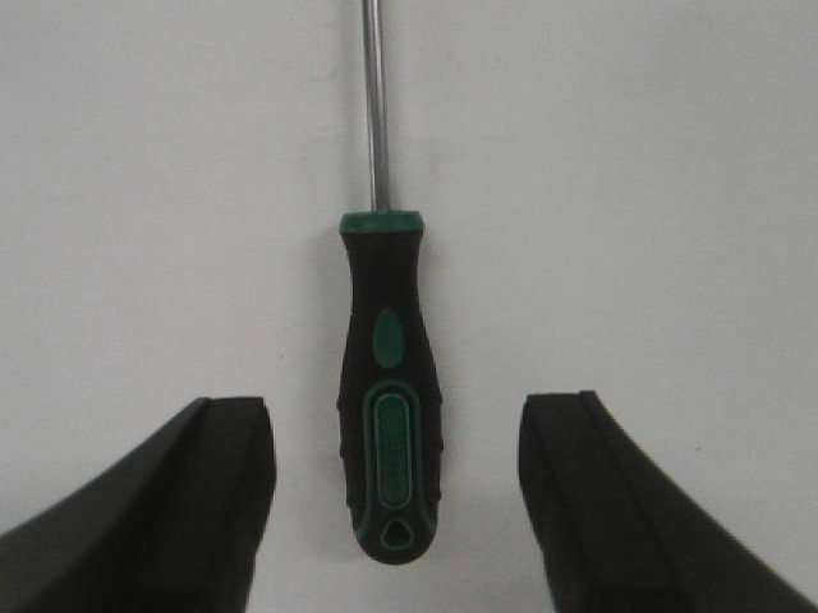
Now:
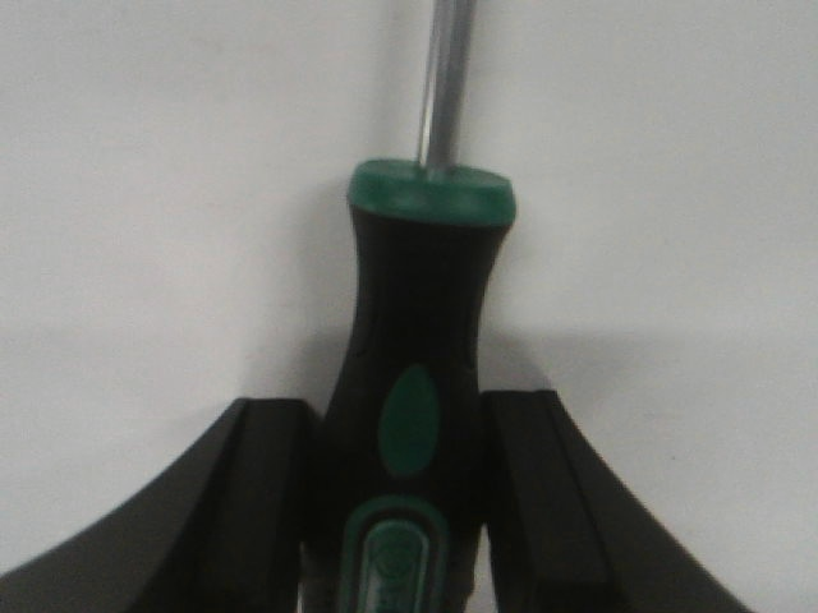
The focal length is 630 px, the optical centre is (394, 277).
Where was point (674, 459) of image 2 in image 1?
hidden
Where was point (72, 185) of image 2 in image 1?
[196, 228]
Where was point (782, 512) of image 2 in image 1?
hidden
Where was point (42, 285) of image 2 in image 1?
[173, 284]
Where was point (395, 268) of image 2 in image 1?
[371, 259]
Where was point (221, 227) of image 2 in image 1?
[276, 251]
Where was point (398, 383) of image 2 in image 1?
[372, 318]
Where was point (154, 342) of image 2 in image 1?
[233, 319]
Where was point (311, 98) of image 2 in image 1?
[327, 182]
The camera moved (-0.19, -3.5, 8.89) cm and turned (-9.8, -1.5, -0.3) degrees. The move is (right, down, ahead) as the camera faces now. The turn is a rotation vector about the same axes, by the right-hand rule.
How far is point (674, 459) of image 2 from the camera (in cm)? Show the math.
In image 1: hidden, so can't triangulate
Estimated depth ≈ 13.1 cm
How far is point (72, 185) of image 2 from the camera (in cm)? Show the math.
In image 1: (196, 228)
Lens distortion: small
Without the rotation = (196, 228) rotated by (9.8, 1.5, 0.3) degrees = (209, 117)
Parallax in x = 209 - 72 = 137 px
Pixels from centre = 209 - 394 = -185 px
Depth = (focal length · move right - pixels from centre · move ahead) / parallax = (630 · (-0.19) - (-185) · 8.89) / 137 = (-119.7 - (-1644.65)) / 137 = 1524.95 / 137 = 11.1 cm
